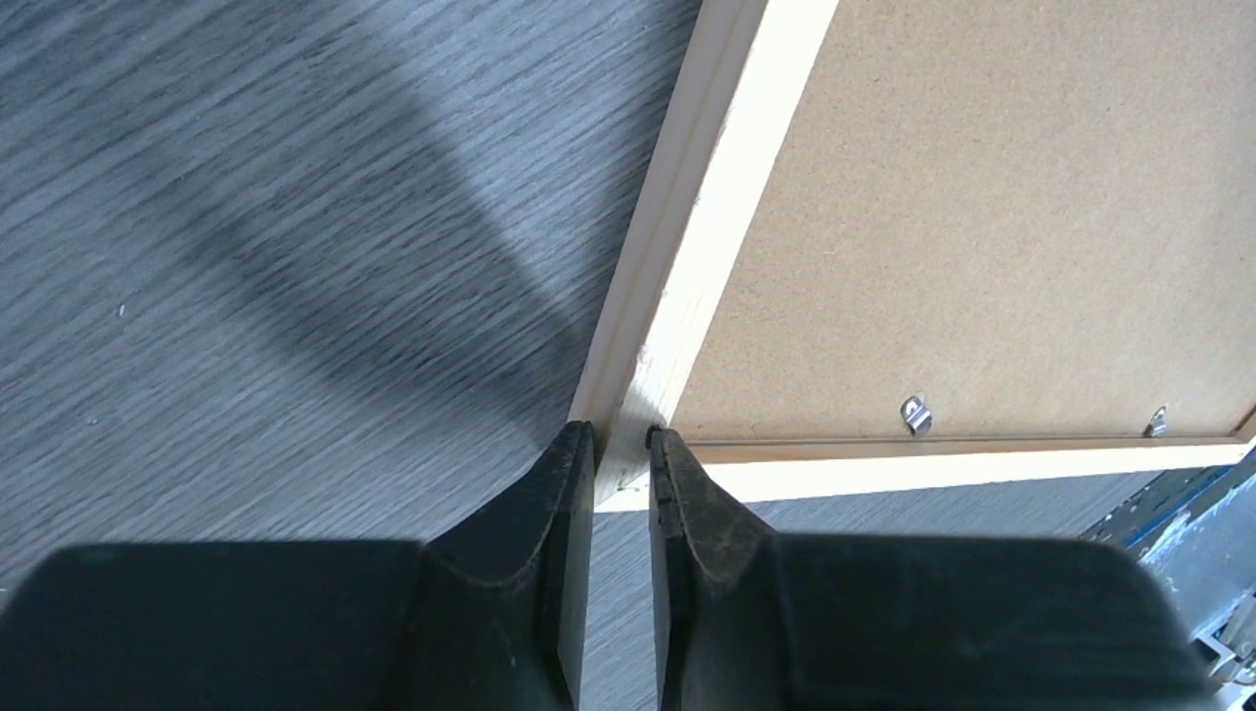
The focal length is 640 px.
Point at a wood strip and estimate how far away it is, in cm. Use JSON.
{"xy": [756, 40], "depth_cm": 11.1}
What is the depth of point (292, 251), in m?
0.113
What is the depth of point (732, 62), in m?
0.115
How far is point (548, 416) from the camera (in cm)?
15.8
